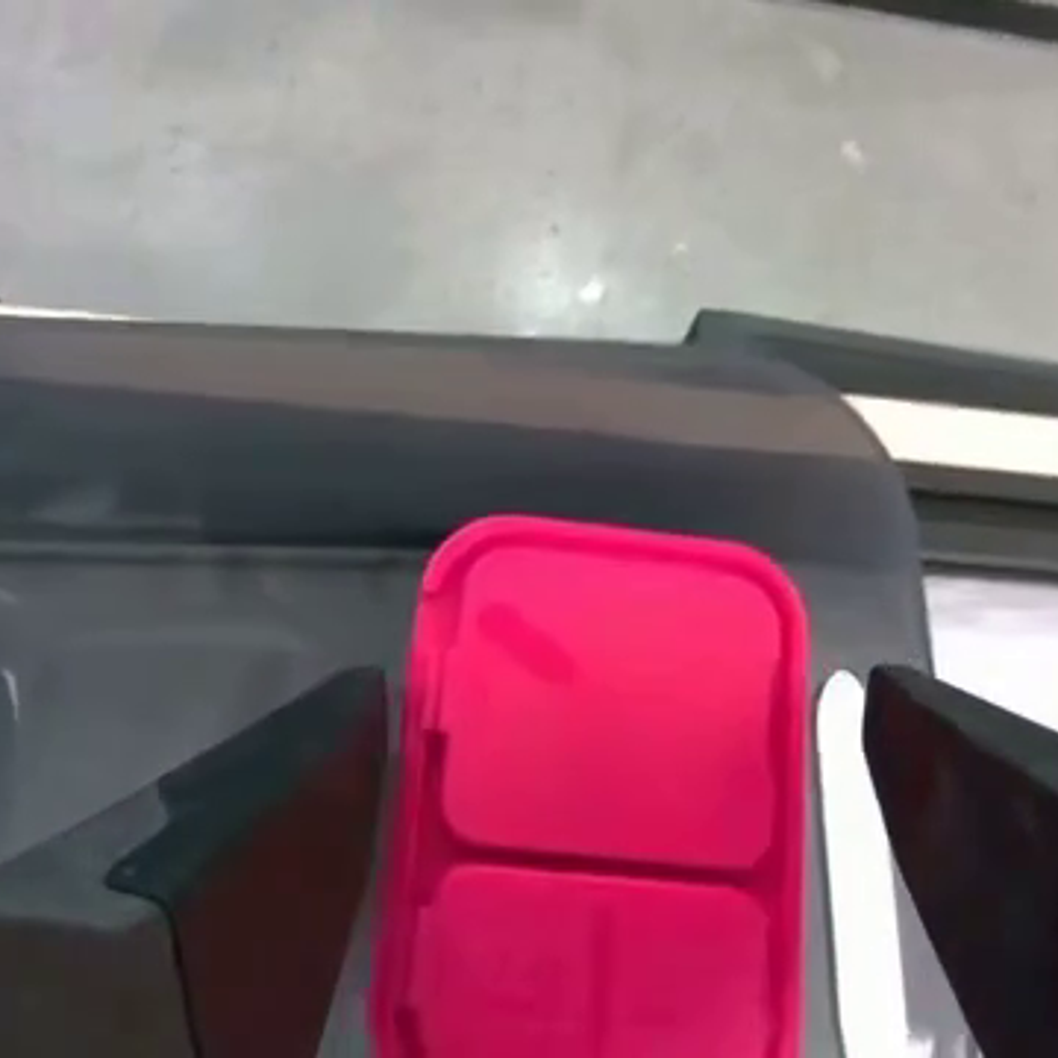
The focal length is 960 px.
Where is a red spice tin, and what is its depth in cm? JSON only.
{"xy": [598, 780], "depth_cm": 10.1}
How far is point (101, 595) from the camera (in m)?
0.18
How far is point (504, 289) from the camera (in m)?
1.12
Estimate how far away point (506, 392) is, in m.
0.19
